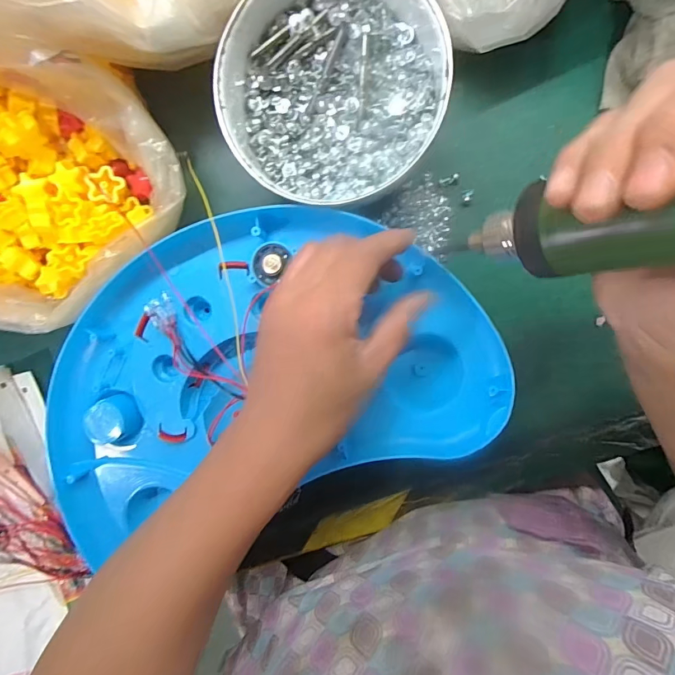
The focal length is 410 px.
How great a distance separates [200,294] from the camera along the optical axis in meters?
0.298

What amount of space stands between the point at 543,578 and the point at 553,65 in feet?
1.070

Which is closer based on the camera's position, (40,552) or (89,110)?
(89,110)

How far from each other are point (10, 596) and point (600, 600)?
0.446 metres

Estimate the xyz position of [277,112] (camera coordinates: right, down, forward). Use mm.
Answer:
(-43, -161, 294)

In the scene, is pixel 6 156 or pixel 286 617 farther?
pixel 6 156

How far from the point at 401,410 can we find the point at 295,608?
140mm

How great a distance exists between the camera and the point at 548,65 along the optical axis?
0.289 m

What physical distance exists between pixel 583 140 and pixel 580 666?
202 mm

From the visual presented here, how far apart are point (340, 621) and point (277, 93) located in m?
0.335

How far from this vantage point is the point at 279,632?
243mm

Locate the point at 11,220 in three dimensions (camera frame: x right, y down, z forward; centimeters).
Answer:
(-22.8, -8.2, 28.7)

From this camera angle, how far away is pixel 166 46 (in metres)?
0.234

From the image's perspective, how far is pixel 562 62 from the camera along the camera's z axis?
28.7cm

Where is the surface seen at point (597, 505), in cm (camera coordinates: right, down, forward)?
(23.9, 15.5, 37.7)

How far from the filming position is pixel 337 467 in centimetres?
28.5

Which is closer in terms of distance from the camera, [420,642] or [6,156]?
[420,642]

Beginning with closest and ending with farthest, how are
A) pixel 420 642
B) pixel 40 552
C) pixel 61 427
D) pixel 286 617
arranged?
1. pixel 420 642
2. pixel 286 617
3. pixel 61 427
4. pixel 40 552

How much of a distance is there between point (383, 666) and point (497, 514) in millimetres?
143

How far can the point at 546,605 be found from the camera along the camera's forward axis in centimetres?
18.9

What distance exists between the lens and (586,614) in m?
0.181

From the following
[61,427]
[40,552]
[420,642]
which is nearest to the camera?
[420,642]

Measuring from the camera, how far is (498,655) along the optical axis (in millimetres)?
177
